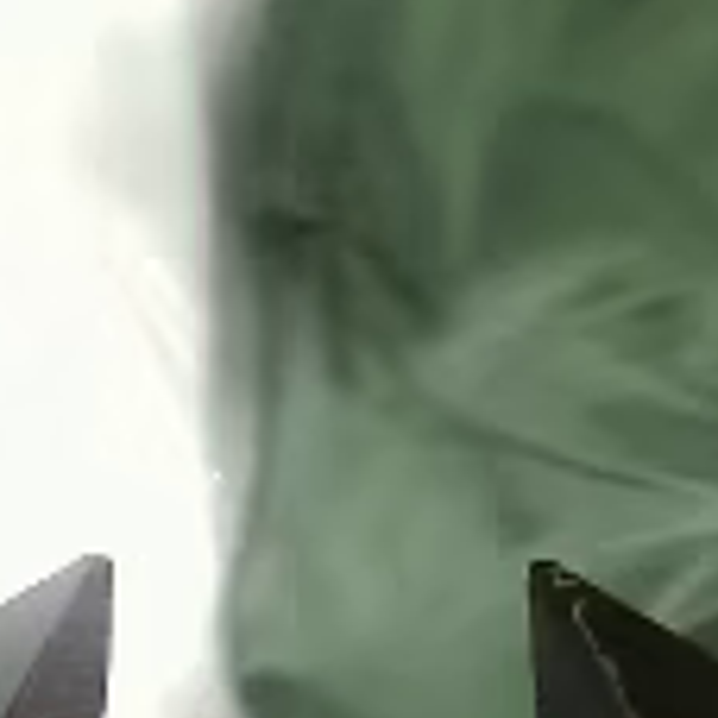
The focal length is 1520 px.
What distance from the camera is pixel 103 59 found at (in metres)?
0.16

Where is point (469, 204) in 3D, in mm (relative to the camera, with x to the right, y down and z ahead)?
(15, -20, 201)

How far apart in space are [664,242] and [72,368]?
0.10m

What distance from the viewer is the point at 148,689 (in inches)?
9.05

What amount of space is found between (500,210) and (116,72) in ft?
0.22

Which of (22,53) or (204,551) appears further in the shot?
(204,551)

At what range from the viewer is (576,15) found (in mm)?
191

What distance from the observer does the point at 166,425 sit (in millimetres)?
196

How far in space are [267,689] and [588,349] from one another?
7.6 cm

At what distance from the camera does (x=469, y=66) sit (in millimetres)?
186

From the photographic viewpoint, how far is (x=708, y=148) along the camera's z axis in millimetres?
223

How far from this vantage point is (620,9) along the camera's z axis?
0.20 metres

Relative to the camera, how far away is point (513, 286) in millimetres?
217

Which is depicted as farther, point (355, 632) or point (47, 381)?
point (355, 632)

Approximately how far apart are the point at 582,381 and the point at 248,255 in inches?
3.03

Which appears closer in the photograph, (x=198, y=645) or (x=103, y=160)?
(x=103, y=160)

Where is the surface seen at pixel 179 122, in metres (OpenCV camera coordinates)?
(-0.020, -0.026, 0.167)

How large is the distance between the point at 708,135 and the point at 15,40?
0.11 metres

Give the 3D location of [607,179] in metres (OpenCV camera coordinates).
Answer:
(0.035, -0.025, 0.214)

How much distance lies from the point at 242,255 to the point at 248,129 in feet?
0.06

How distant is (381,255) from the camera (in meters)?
0.20
